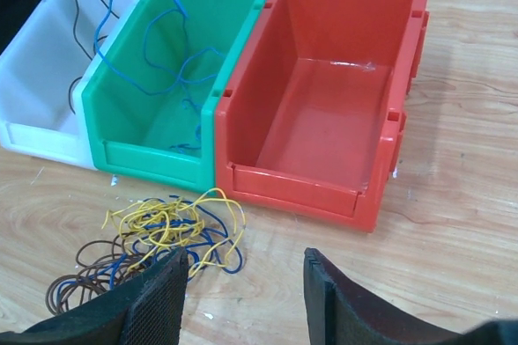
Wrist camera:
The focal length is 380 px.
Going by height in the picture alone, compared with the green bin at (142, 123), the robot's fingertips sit lower.
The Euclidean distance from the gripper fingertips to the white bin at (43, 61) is 360 millimeters.
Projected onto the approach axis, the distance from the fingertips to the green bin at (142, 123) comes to 214 millimeters.
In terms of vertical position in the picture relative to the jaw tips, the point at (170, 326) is further down.
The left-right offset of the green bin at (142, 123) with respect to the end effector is 109 millimeters left.
